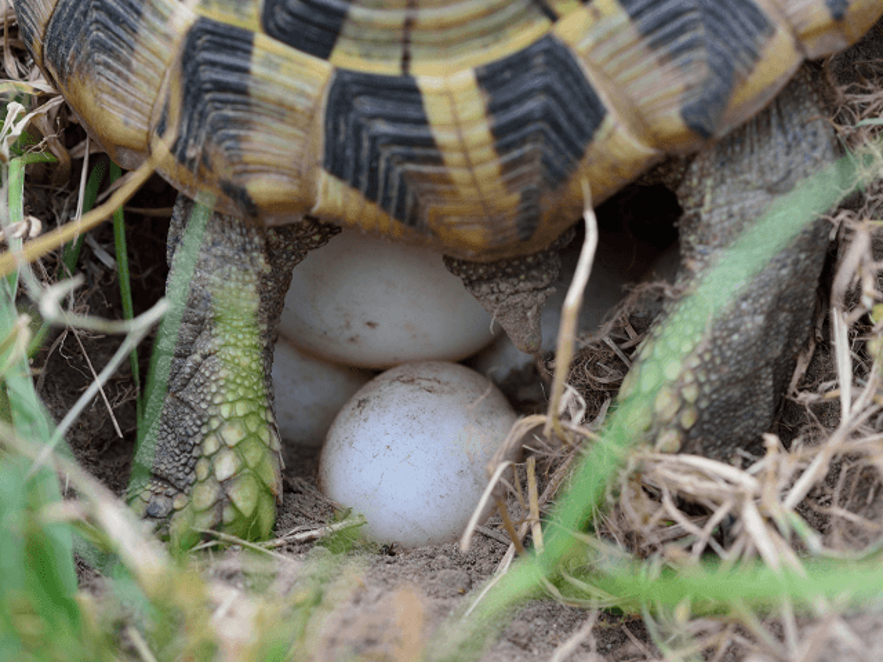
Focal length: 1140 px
Estimate the physical length of the round egg at [382, 305] from the picture. Answer in a sentence.
Answer:
It measures roughly 3.7 cm.
If you stretched a string from the round egg at [382, 305] straight to the dry plant stem at [571, 315], how long would it be? Tell me briefly.
Answer:
6.0 cm
